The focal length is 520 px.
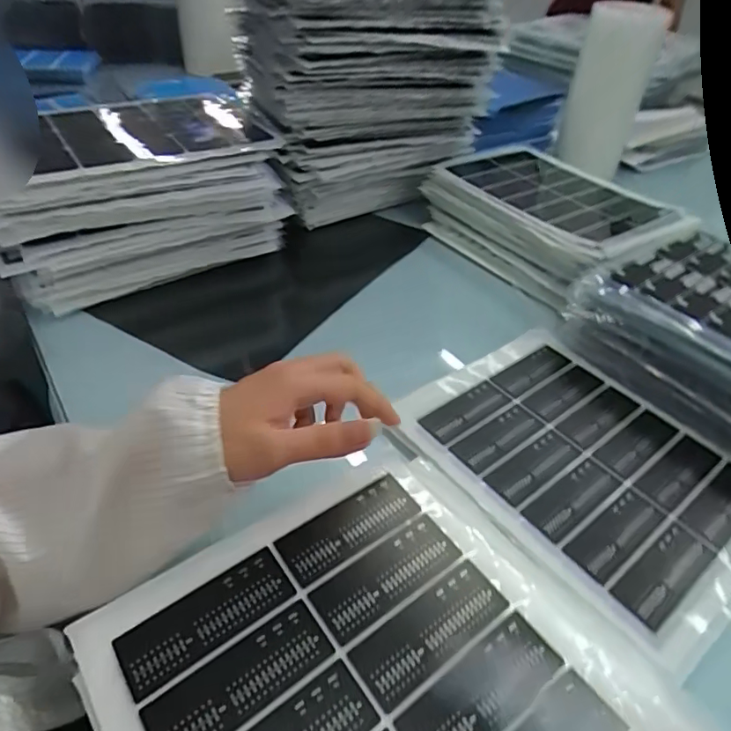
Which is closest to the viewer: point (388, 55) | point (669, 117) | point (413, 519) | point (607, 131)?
point (413, 519)

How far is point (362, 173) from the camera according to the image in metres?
0.698

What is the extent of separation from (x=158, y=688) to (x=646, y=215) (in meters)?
0.686

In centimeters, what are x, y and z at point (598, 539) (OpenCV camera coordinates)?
(17.3, 12.9, 39.0)

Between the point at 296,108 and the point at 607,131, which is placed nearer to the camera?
the point at 296,108

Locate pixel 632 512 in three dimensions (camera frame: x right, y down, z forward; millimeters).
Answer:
(210, 115, 411)

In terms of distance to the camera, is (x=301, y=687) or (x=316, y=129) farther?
(x=316, y=129)

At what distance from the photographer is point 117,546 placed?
30.3 centimetres

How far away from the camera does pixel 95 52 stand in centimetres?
131.2

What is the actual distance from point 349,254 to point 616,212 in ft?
1.159

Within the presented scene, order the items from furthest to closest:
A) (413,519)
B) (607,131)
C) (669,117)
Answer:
(669,117), (607,131), (413,519)

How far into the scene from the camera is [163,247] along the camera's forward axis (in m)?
0.583

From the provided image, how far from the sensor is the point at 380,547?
0.327 metres

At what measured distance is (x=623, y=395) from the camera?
51.1cm

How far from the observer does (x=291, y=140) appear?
2.147ft

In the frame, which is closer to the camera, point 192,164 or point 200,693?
point 200,693

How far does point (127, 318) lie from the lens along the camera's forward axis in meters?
0.604

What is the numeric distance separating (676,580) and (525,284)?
35.4cm

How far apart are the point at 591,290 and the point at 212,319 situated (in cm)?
45.3

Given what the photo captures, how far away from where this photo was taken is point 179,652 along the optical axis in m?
0.277

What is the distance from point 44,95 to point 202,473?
147.8 centimetres

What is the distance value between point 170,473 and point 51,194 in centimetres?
35.7

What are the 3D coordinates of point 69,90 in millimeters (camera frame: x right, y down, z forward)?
(-694, -644, 1228)
